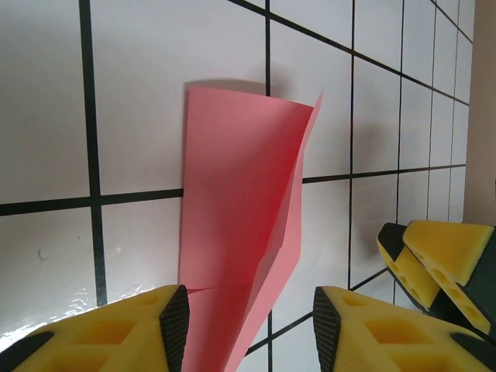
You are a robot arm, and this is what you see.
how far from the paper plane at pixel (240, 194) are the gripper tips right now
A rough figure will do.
About 8 centimetres.
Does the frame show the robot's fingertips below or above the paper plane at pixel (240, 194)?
Below.
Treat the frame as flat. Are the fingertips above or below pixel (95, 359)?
Above.
